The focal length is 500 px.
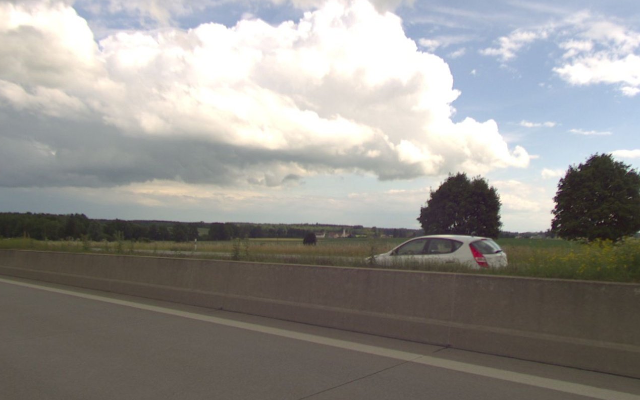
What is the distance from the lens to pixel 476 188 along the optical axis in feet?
130

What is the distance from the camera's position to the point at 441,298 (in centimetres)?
643

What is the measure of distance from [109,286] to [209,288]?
14.3ft

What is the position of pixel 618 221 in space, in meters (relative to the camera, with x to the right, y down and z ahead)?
(20.06, 1.41, 32.59)

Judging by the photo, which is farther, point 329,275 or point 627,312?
point 329,275

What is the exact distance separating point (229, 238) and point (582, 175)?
30.3 metres

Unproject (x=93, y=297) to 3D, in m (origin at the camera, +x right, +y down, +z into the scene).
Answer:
(-5.30, 2.25, 12.10)

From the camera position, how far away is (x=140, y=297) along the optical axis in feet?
38.8

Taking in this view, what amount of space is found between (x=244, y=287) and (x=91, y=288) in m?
6.55

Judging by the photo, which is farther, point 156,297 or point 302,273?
point 156,297

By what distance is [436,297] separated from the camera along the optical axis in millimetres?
6434

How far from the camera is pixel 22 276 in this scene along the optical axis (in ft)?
58.4

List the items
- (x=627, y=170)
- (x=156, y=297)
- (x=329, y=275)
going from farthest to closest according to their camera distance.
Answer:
(x=627, y=170) > (x=156, y=297) > (x=329, y=275)

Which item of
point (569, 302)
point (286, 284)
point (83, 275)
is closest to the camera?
point (569, 302)

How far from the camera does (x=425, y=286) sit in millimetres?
6613

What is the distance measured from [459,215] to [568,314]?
114 ft

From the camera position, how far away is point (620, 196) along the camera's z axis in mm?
31724

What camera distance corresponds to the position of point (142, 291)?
11.8 meters

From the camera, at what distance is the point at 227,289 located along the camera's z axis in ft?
31.6

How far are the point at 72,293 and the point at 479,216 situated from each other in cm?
3199

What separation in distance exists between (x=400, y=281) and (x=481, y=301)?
1245 millimetres

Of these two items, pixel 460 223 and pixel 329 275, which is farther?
pixel 460 223

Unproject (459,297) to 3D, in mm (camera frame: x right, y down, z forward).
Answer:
(1774, 1203, 6236)
